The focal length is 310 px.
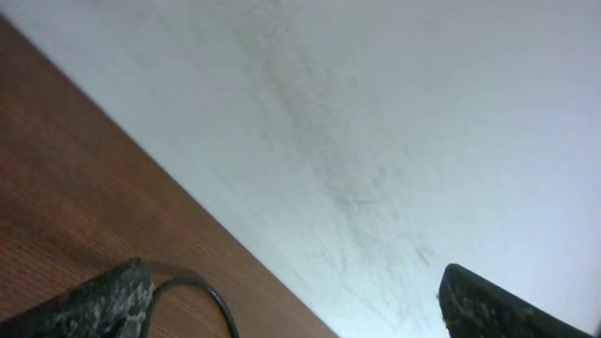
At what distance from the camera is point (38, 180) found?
0.16 meters

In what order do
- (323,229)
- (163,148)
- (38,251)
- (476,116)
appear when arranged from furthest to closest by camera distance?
1. (323,229)
2. (163,148)
3. (476,116)
4. (38,251)

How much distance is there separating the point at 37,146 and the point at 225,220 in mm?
169

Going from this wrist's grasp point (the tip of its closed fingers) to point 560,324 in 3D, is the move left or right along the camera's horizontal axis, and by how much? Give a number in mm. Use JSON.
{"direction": "right", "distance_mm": 54}

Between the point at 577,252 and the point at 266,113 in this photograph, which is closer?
the point at 266,113

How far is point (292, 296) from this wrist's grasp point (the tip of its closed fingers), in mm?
321

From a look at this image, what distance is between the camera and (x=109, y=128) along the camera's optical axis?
0.21 m

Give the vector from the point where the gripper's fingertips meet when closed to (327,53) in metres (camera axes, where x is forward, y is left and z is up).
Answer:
(0.088, -0.016, 0.104)

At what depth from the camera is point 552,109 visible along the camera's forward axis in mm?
201

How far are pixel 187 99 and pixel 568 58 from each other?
0.785ft

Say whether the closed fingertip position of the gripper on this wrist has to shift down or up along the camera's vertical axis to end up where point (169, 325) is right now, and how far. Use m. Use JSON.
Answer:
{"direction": "down", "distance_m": 0.076}

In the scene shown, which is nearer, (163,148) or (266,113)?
(266,113)

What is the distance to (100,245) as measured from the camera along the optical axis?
18.5cm

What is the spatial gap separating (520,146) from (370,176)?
111 millimetres

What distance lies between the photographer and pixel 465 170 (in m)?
0.24

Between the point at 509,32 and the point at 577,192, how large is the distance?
0.17 metres

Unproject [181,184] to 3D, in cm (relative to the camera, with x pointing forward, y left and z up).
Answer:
(26.6, 10.4, -1.3)

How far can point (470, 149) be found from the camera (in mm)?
227

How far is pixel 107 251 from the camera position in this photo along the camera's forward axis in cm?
18.7

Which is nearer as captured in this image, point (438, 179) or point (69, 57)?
point (69, 57)

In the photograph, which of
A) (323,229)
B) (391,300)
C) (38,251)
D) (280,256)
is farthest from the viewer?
(391,300)

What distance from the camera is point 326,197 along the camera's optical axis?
274mm

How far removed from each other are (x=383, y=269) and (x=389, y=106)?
0.23m

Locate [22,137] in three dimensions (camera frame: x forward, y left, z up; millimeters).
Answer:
(162, 150, 17)

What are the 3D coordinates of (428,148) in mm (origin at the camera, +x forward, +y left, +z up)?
(229, -96, 16)

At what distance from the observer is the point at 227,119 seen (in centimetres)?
22.1

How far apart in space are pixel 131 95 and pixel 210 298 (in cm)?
17.2
